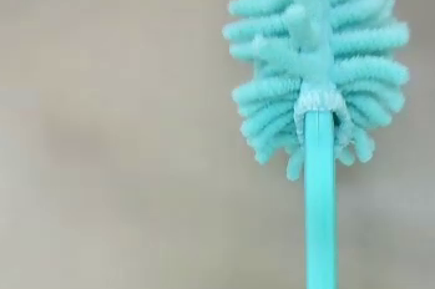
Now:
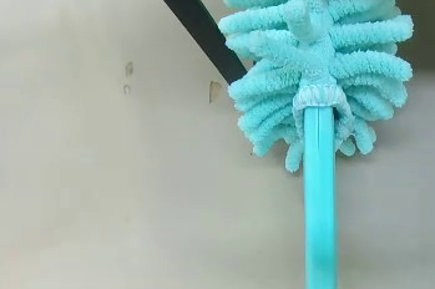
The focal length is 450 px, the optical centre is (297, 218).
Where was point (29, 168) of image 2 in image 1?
out of view
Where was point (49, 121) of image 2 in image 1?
out of view
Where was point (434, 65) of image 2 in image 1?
out of view
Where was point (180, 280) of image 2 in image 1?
[156, 54]
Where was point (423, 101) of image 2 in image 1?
out of view
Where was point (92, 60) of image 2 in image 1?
out of view
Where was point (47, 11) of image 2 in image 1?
out of view
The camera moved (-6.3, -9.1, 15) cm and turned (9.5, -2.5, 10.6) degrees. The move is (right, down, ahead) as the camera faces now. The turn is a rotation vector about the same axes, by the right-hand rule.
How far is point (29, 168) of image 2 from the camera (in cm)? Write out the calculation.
Same point in image 1: out of view, so can't triangulate
Depth by eye: about 26.0 cm
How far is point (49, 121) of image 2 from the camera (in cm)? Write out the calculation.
Same point in image 1: out of view, so can't triangulate
Depth by eye: about 26.1 cm
